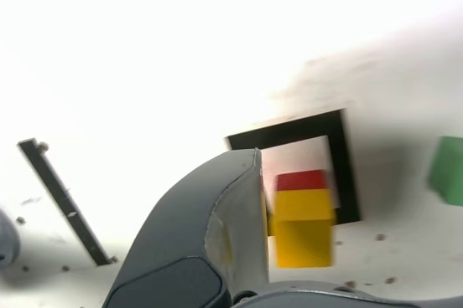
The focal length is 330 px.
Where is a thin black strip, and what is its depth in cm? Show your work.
Location: (40, 165)
Opposite edges: (25, 141), (105, 263)
Apparent size = √((105 - 25)² + (263 - 141)²) = 146 px
Actual size ≈ 14.7 cm
Depth = focal length × actual size / apparent size = 330 × 14.7 / 146 = 33.2 cm
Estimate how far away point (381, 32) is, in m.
0.225
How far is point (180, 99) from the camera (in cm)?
26.2
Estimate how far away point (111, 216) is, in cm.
32.5
